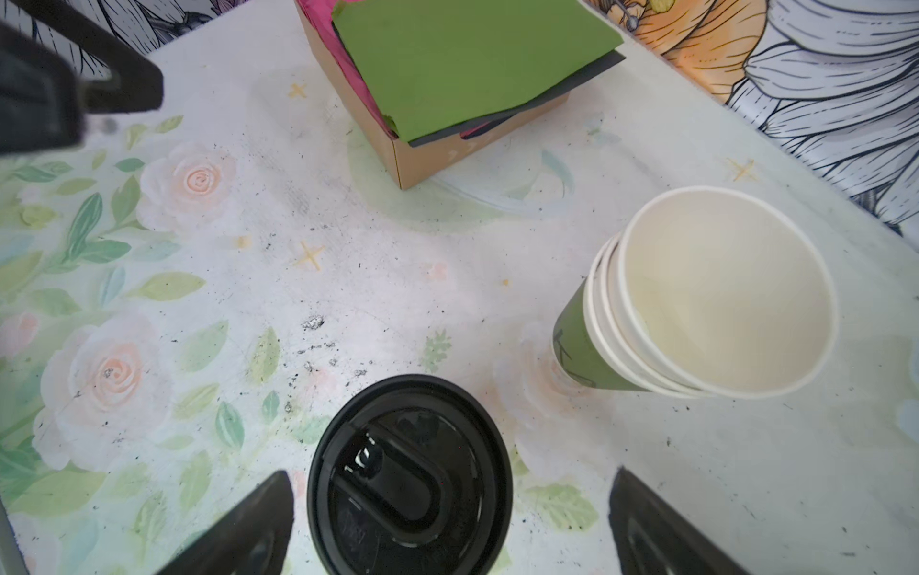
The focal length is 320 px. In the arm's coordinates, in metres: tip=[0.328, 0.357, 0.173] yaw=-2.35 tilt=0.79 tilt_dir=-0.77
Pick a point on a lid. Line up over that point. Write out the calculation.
Lid: pixel (409, 500)
Spot straight below the gripper: (448, 469)
Offset right in the picture ≈ -0.015 m
Offset up in the picture ≈ -0.011 m
Picture right, in the arm's axes = (cos(yaw), sin(yaw)) = (cos(-2.35), sin(-2.35)) = (-0.703, -0.711)
Picture up, in the arm's axes = (-sin(yaw), cos(yaw)) = (0.711, -0.703)
Move = offset right × picture right + offset up × picture up = -0.015 × (-0.703, -0.711) + (-0.011) × (0.711, -0.703) = (0.003, 0.018) m
New position = tip + move = (0.328, 0.357) + (0.003, 0.018) = (0.331, 0.375) m
Distance to move = √(0.003² + 0.018²) = 0.018 m
Lined up before moving (within 0.02 m)? 0.018 < 0.02, so yes
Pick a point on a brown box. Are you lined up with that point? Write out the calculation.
Brown box: pixel (413, 164)
Spot straight below the gripper: (448, 469)
Offset right in the picture ≈ -0.031 m
Offset up in the picture ≈ 0.218 m
Picture right, in the arm's axes = (cos(yaw), sin(yaw)) = (cos(-2.35), sin(-2.35)) = (-0.703, -0.711)
Picture up, in the arm's axes = (-sin(yaw), cos(yaw)) = (0.711, -0.703)
Move = offset right × picture right + offset up × picture up = -0.031 × (-0.703, -0.711) + 0.218 × (0.711, -0.703) = (0.177, -0.131) m
New position = tip + move = (0.328, 0.357) + (0.177, -0.131) = (0.505, 0.226) m
Distance to move = √(0.177² + (-0.131)²) = 0.220 m
Lined up (within 0.02 m)? 0.220 ≥ 0.02, so no
